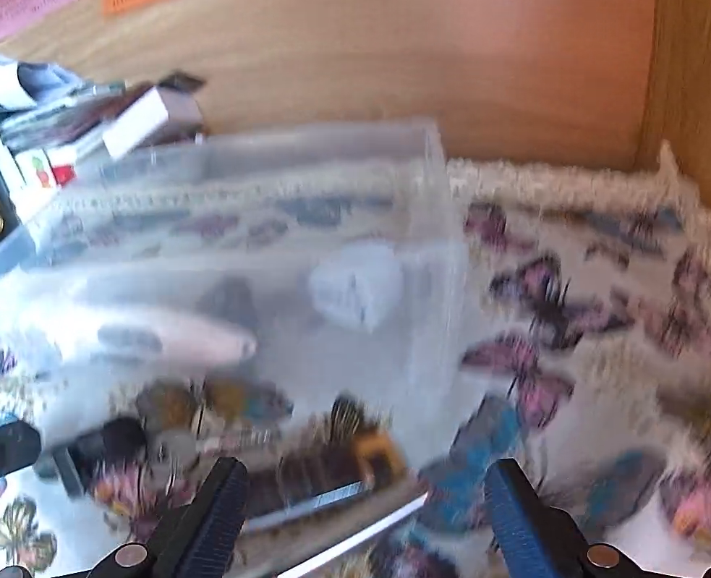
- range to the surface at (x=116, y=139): 35.2 centimeters
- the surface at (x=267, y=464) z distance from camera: 16.7 centimeters
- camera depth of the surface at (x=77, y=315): 19.9 centimeters
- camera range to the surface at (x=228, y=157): 31.3 centimeters
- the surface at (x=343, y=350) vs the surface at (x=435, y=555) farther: the surface at (x=343, y=350)
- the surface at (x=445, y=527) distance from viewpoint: 13.8 centimeters
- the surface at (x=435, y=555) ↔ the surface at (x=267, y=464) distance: 7.5 centimeters
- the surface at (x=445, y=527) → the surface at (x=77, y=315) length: 20.0 centimeters
